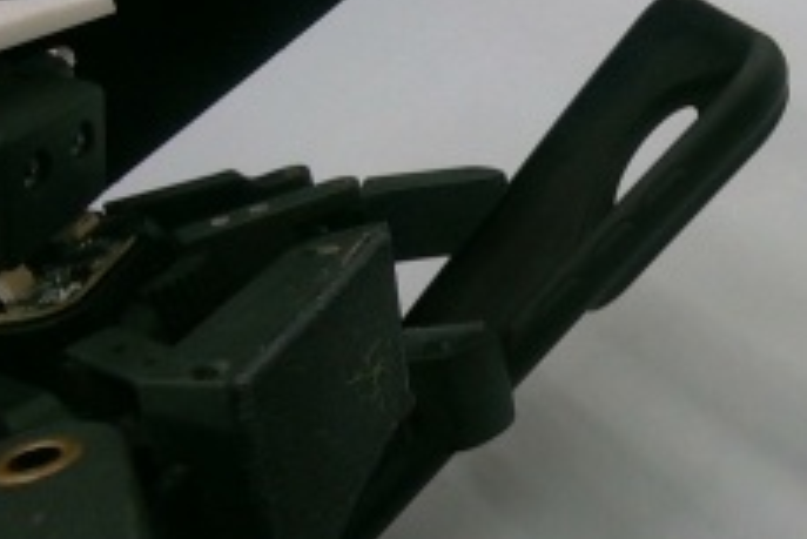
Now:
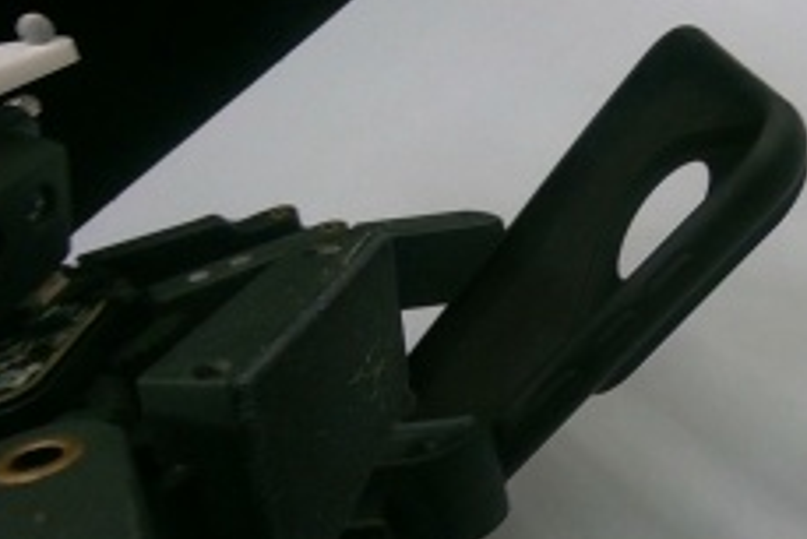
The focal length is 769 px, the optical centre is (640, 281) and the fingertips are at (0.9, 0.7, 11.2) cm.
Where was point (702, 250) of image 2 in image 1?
[695, 165]
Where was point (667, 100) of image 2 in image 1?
[660, 53]
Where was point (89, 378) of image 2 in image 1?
[122, 304]
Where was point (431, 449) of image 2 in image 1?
[446, 348]
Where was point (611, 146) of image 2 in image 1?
[610, 95]
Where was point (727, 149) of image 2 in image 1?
[714, 89]
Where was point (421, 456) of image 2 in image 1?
[436, 354]
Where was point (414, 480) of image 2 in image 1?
[431, 380]
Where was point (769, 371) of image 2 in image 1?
[760, 333]
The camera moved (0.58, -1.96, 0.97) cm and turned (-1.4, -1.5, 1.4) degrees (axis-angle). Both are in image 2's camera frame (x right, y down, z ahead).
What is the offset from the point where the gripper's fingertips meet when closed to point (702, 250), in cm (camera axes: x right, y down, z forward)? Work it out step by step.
In image 1: (695, 165)
Lens distortion: small
Without the rotation = (695, 165) rotated by (1.4, 1.5, -1.4) degrees = (712, 144)
Shift in y = 144 - 250 = -106 px
Pixels from centre = 144 - 281 = -137 px
Depth = (focal length * move down - pixels from centre * move ahead) / shift = (769 * (-1.96) - (-137) * 0.97) / (-106) = (-1507.24 - (-132.89)) / (-106) = -1374.35 / (-106) = 13.0 cm
Right of the camera = (x - centre x) * depth / focal length = (702 - 640) * 13.0 / 769 = 1.0 cm
Down from the camera = (y - centre y) * depth / focal length = (250 - 281) * 13.0 / 769 = -0.5 cm
From the fingertips = (right, down, depth) - fingertips = (1.0, -0.5, 13.0) - (0.9, 0.7, 11.2) = (0.1, -1.2, 1.8) cm
Between the fingers? no
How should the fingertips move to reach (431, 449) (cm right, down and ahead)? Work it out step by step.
In image 1: (446, 348)
Lens distortion: small
Without the rotation = (446, 348) rotated by (1.4, 1.5, -1.4) degrees = (469, 333)
Shift in y = 333 - 449 = -116 px
Pixels from centre = 333 - 281 = 52 px
Depth = (focal length * move down - pixels from centre * move ahead) / shift = (769 * (-1.96) - 52 * 0.97) / (-116) = (-1507.24 - 50.44) / (-116) = -1557.68 / (-116) = 13.4 cm
Right of the camera = (x - centre x) * depth / focal length = (431 - 640) * 13.4 / 769 = -3.6 cm
Down from the camera = (y - centre y) * depth / focal length = (449 - 281) * 13.4 / 769 = 2.9 cm
From the fingertips = (right, down, depth) - fingertips = (-3.6, 2.9, 13.4) - (0.9, 0.7, 11.2) = (-4.5, 2.2, 2.2) cm
Between the fingers? no
